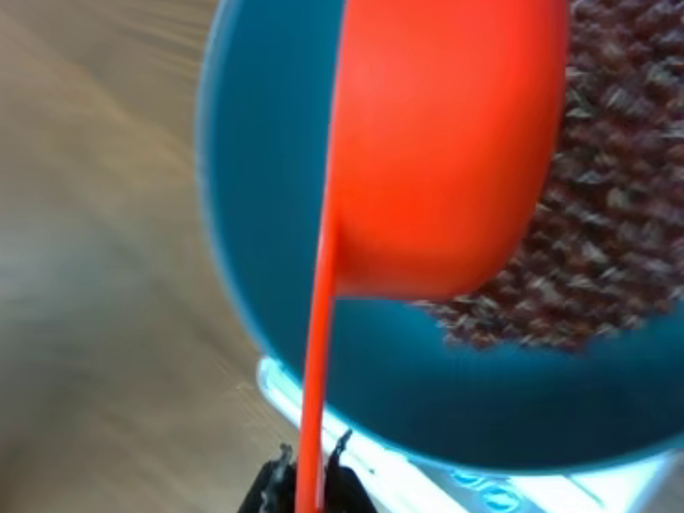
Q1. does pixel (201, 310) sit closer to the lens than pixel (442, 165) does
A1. No

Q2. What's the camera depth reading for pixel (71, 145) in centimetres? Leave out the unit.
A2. 39.8

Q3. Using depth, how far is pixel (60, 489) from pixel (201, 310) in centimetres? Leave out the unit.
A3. 18.8

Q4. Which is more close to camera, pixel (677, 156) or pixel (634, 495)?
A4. pixel (677, 156)

